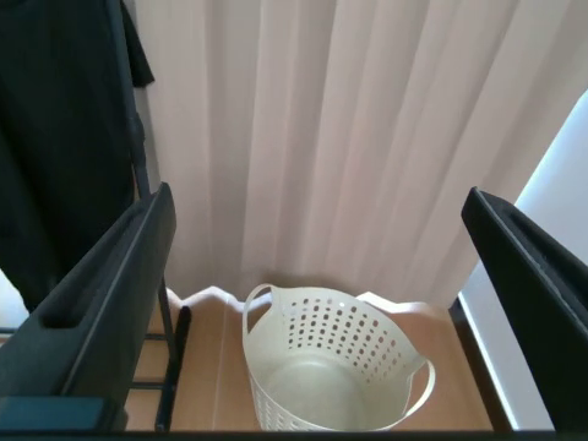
Q1. Distance of the point at (417, 210) from the lens?
A1. 1155 millimeters.

Q2. How far is the point at (235, 290) from the point at (371, 317)?
A2. 487 millimeters.

Q3. I'm checking: the point at (339, 417) further than 2000 millimeters from the camera? Write 1 for yes and 0 for no.
A3. 0

Q4. Order the point at (272, 137) and the point at (266, 234) by distance to the camera: which is closest?
A4. The point at (272, 137).

Q5. Tell me how far into the scene the point at (311, 298) sits, measured from the camera.
A5. 1107 millimeters.

